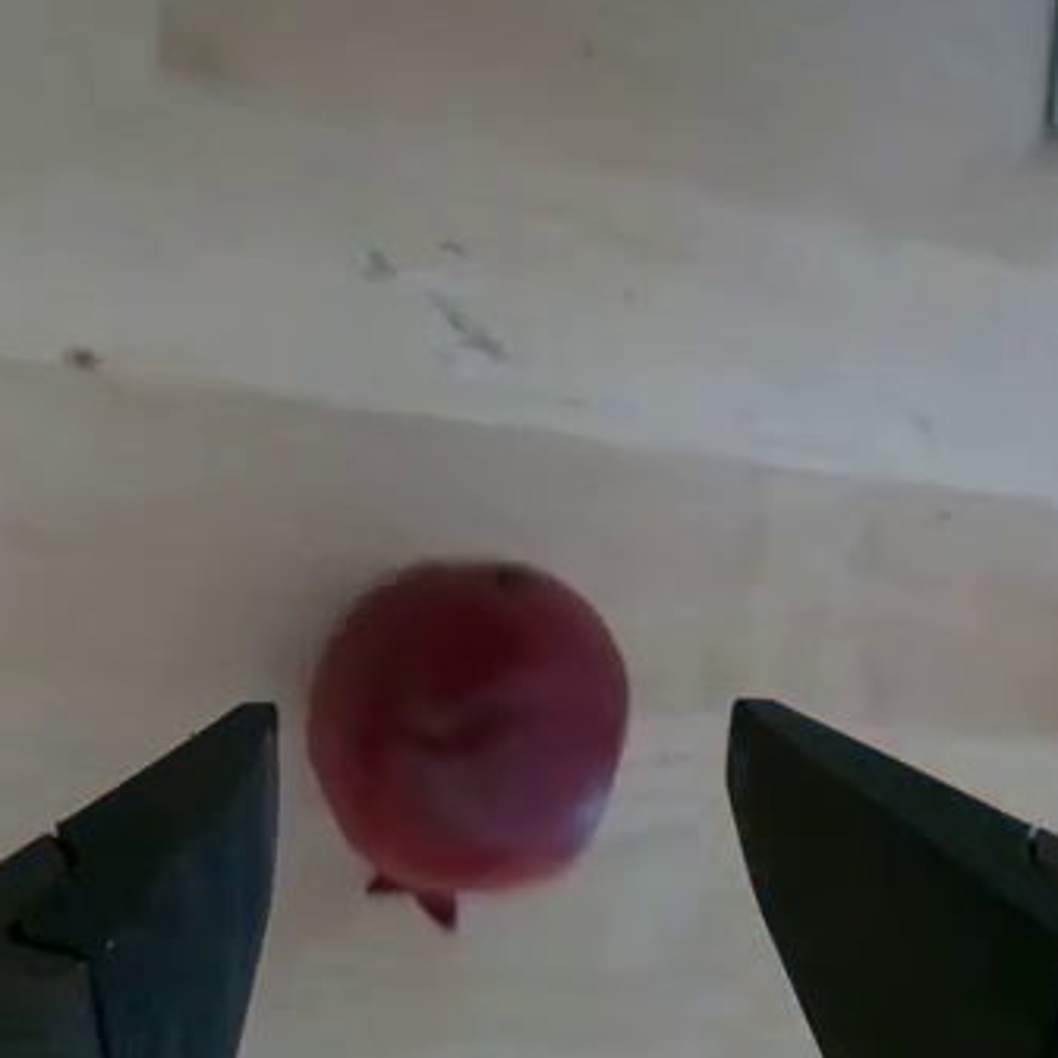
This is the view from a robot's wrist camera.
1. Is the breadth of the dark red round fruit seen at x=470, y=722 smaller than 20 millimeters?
no
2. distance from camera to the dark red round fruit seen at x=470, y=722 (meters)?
Estimated at 0.133 meters.
